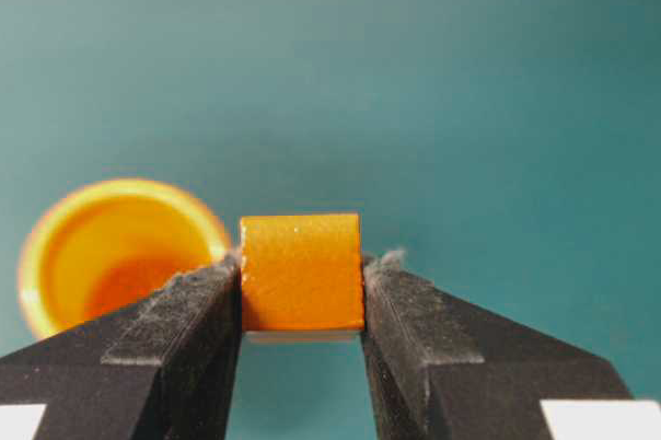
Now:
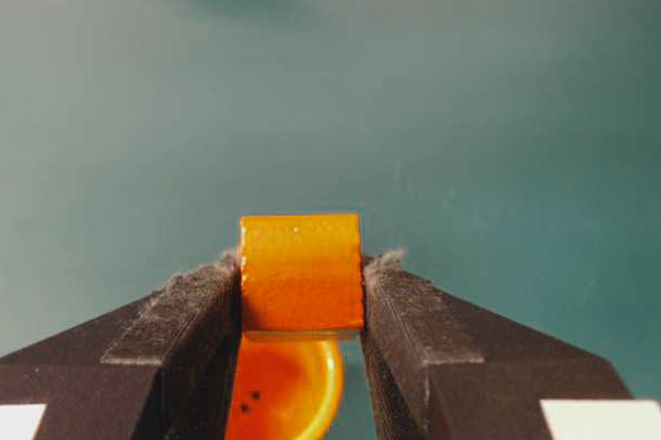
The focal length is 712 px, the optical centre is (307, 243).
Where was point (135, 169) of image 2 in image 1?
[31, 68]
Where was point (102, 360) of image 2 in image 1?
on the gripper
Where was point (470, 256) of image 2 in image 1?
[392, 162]
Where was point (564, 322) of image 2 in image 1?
[488, 229]
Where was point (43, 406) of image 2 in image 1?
on the gripper
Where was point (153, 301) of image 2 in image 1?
on the gripper
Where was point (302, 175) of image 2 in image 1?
[215, 76]
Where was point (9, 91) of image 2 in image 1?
out of view
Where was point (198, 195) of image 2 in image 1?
[101, 97]
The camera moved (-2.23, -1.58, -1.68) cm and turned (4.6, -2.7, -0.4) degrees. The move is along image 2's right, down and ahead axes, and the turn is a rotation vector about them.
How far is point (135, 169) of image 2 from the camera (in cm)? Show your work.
In image 1: (31, 68)
Lens distortion: small
With the camera's turn undone = (31, 68) rotated by (-4.6, 2.7, 0.4) degrees = (74, 128)
Parallax in x = 74 - 135 = -61 px
Pixels from centre = 74 - 307 = -233 px
Depth = (focal length · move right - pixels from centre · move ahead) / parallax = (712 · (-2.23) - (-233) · (-1.68)) / (-61) = (-1587.76 - 391.44) / (-61) = -1979.2 / (-61) = 32.4 cm
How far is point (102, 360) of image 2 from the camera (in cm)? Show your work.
In image 1: it moves with the camera, so can't triangulate
Estimated depth ≈ 9.1 cm
